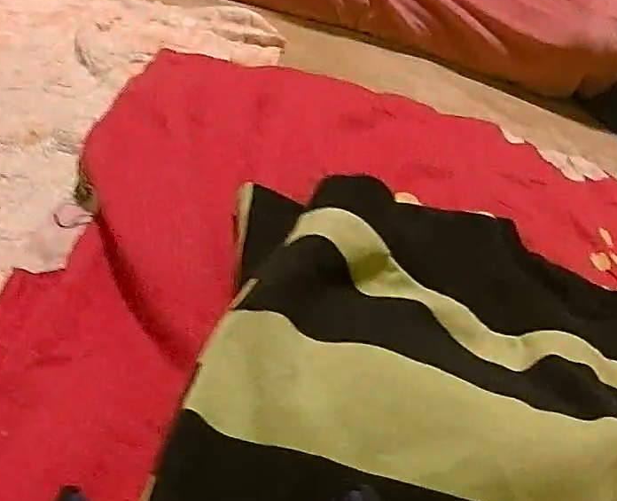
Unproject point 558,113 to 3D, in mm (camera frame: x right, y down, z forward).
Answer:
(354, -205, 699)

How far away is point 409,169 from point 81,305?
228mm

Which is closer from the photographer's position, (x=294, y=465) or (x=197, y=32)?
(x=294, y=465)

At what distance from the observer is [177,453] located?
131mm

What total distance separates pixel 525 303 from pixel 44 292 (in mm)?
208

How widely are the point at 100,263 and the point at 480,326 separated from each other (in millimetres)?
156

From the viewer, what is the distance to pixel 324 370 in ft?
0.514

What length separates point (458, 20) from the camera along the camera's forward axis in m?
0.651

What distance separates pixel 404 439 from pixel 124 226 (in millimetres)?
139

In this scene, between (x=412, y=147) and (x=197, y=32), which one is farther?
(x=197, y=32)

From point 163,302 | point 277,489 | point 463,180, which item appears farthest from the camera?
point 463,180

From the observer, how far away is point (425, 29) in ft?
2.164

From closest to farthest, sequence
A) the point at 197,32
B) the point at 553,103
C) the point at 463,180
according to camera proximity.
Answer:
the point at 463,180 → the point at 197,32 → the point at 553,103

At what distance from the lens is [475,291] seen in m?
0.227

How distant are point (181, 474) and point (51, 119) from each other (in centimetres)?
27.9

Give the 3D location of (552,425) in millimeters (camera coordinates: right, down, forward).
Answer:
(82, 52, 160)

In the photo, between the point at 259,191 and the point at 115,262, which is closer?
the point at 115,262

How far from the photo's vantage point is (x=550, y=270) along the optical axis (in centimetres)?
30.4

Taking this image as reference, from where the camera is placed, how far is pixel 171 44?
1.609 feet

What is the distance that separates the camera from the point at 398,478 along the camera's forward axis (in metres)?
0.139

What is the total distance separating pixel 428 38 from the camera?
0.666 m

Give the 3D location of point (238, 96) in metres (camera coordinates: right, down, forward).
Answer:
(-0.042, -0.103, 0.349)

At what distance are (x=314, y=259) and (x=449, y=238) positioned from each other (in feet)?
0.400
